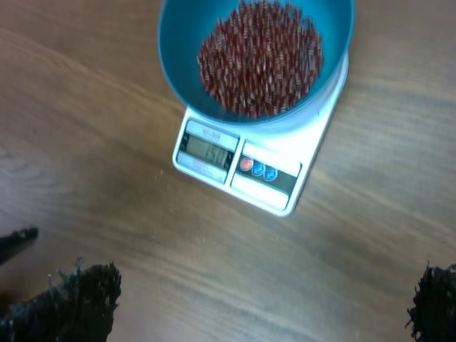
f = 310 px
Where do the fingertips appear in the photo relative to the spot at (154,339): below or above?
above
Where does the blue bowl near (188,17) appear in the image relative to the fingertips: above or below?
above
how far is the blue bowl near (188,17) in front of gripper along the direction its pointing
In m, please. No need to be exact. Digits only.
0.25
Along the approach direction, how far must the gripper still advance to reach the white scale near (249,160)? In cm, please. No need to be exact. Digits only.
23
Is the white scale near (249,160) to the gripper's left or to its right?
left
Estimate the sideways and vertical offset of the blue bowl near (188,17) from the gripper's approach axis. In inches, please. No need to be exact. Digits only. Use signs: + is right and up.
-3, 3
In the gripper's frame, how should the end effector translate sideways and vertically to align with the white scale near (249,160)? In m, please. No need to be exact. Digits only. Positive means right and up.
-0.02, -0.06
